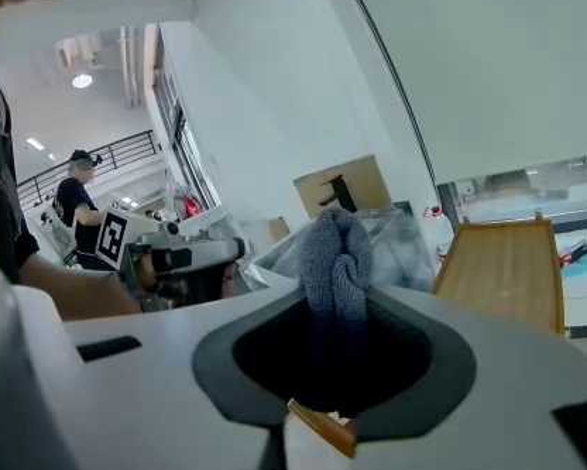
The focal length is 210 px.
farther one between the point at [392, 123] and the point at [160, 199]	point at [160, 199]
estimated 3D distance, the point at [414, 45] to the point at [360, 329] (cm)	96
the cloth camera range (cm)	7
